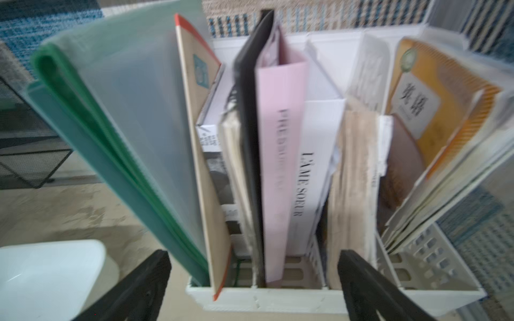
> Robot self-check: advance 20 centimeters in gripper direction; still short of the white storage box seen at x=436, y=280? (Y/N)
N.
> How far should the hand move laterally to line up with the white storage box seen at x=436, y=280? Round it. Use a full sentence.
Lining my fingers up with the white storage box seen at x=436, y=280 takes a sideways move of 0.24 meters right.
